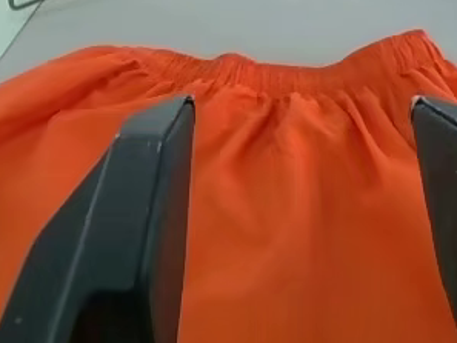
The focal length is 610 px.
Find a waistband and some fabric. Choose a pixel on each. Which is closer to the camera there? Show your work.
Waistband: pixel (400, 54), depth: about 37.8 cm
Fabric: pixel (317, 316), depth: about 27.2 cm
Comparison: 27.2 < 37.8
Answer: fabric
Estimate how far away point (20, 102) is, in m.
0.369
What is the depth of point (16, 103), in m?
0.368
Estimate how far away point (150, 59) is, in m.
0.403
